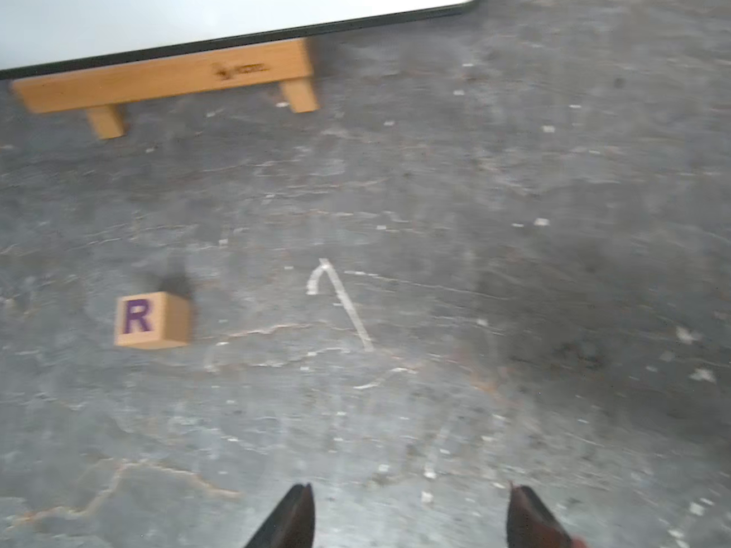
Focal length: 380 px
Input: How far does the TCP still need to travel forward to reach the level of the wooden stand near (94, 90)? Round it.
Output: The wooden stand is 21 centimeters ahead.
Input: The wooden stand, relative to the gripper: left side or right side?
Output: The wooden stand? left.
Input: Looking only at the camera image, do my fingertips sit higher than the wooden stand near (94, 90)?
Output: No.
